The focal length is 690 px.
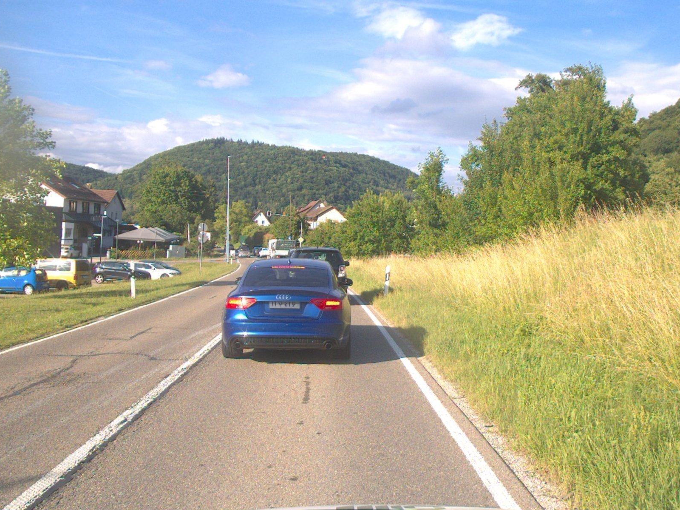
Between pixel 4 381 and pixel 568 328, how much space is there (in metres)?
7.42

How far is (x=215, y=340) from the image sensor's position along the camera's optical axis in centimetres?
1169

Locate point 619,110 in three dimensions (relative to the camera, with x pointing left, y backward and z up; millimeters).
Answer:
(-13692, -33273, 6735)

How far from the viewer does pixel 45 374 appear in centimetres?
842

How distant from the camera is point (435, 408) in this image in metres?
6.77

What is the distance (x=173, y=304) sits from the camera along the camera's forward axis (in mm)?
19328

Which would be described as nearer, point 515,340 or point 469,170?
point 515,340

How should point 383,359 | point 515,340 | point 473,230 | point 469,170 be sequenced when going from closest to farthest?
point 383,359
point 515,340
point 473,230
point 469,170

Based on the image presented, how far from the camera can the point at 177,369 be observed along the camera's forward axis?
28.7ft

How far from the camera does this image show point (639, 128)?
3302 centimetres

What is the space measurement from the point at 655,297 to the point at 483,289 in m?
7.51

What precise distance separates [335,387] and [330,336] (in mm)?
1163

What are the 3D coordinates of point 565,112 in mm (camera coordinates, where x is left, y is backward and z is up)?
(-9884, -29880, 5953)

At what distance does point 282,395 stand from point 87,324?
28.3 feet

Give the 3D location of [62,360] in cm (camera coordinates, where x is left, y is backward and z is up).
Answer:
(373, -931, -135)

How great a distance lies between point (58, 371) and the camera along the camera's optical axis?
339 inches

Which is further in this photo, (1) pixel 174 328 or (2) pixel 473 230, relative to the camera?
(2) pixel 473 230

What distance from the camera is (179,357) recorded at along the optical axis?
384 inches

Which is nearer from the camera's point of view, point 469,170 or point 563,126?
point 563,126

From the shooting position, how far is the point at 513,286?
13.7m

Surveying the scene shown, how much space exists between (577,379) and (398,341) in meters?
5.39

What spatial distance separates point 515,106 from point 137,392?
1223 inches

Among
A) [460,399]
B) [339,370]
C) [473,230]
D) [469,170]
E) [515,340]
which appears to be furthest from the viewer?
[469,170]
